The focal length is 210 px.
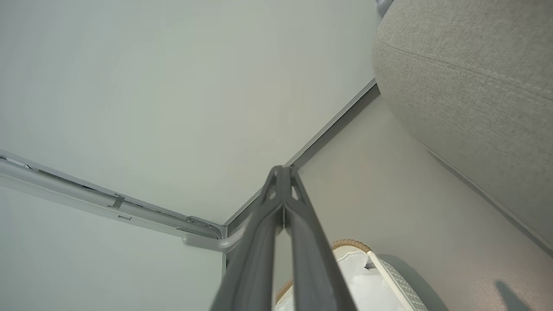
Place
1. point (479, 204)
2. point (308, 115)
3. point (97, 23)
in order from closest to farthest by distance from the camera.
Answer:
point (479, 204) < point (97, 23) < point (308, 115)

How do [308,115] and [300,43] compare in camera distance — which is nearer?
[300,43]

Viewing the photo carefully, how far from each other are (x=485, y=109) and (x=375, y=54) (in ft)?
0.630

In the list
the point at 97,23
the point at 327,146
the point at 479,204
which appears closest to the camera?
the point at 479,204

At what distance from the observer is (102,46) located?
472 millimetres

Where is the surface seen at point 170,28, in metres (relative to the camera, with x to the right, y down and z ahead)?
(-0.245, -0.295, 0.482)

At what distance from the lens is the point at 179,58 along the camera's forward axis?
0.521 m

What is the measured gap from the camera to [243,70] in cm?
56.5

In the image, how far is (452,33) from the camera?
0.196m

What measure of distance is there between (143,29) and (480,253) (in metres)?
0.809

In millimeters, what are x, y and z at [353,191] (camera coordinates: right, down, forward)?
(221, 104, 603)

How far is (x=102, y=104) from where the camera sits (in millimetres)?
547

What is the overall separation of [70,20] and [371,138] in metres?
0.800

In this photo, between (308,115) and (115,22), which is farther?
(308,115)

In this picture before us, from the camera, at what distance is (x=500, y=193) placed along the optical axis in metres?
0.230

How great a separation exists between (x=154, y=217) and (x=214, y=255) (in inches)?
10.34

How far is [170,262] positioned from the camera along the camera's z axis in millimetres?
667

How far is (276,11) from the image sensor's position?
19.59 inches

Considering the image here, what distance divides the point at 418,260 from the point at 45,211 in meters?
0.912

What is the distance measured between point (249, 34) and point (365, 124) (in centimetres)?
43.7

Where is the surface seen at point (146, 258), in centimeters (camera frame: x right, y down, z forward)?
(-39.2, 31.2, 63.1)

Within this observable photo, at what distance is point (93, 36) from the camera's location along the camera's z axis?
456 mm

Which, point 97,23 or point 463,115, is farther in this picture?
point 97,23
